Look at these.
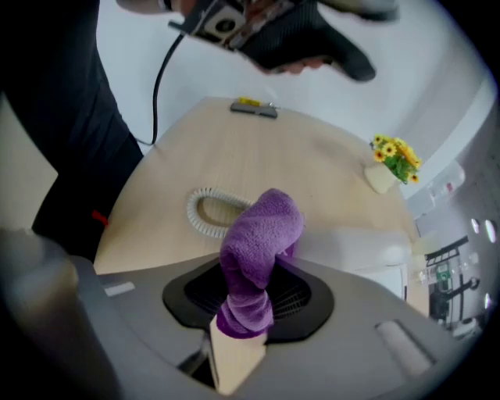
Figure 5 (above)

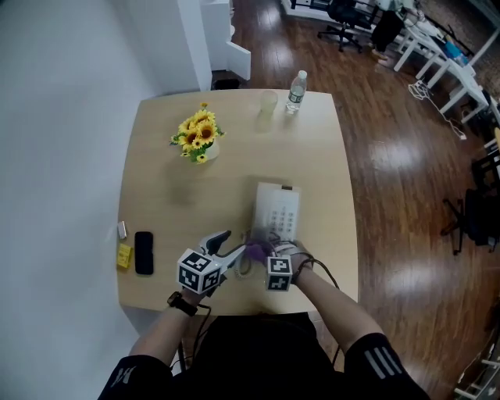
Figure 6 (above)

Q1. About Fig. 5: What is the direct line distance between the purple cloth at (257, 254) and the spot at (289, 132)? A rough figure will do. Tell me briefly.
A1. About 0.38 m apart.

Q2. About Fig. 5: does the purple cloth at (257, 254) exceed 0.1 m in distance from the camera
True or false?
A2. false

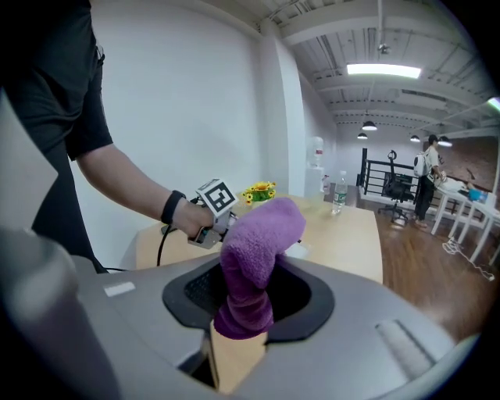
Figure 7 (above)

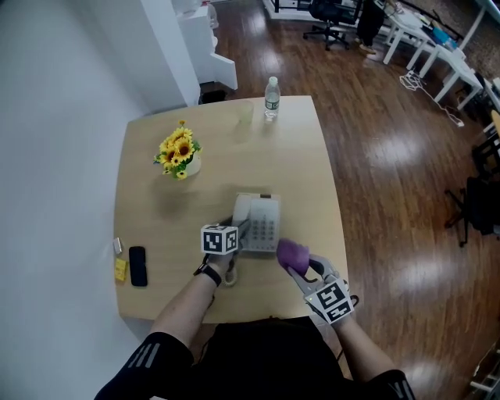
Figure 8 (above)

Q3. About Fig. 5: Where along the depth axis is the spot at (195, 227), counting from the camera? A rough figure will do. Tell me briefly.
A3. The depth is 0.16 m.

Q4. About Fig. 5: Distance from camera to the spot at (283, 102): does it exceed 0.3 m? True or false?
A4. true

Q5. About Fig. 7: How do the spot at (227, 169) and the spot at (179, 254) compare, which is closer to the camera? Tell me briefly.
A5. It looks like the spot at (179, 254) is nearer.

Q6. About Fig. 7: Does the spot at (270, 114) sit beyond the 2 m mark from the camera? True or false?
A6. false

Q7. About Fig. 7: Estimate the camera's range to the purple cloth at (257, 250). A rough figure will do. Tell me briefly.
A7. Roughly 0.08 m.

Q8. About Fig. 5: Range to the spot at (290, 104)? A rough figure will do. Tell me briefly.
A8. About 0.47 m from the camera.

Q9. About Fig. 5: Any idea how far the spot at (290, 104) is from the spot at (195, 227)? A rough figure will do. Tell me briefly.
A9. approx 0.64 m

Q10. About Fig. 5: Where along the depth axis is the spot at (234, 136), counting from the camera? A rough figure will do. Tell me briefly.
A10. Somewhere near 0.29 m.

